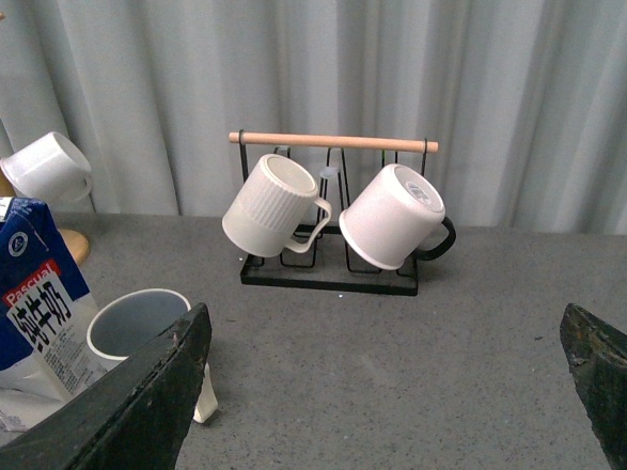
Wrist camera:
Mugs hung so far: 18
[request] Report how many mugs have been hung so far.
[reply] So far, 18 mugs have been hung.
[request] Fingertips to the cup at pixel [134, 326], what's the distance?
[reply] Around 0.355 m.
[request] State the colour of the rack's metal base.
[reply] Black
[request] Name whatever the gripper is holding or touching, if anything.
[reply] Nothing
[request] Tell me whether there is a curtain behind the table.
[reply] Yes, a curtain hangs behind the table.
